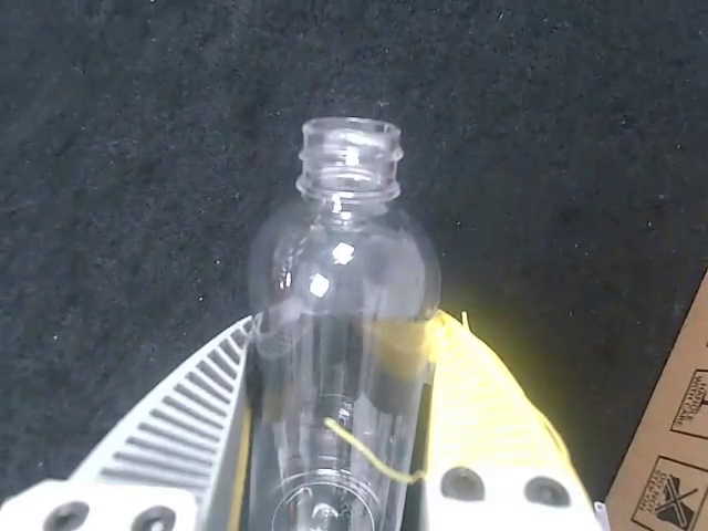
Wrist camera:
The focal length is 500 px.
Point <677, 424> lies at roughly 16.0 cm from the camera.
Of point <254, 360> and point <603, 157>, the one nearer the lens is point <254, 360>.
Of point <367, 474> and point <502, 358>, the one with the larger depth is point <502, 358>.
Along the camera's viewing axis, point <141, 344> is 16.8 cm out.
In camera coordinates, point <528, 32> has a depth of 19.9 cm.
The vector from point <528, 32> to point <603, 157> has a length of 5.7 cm.
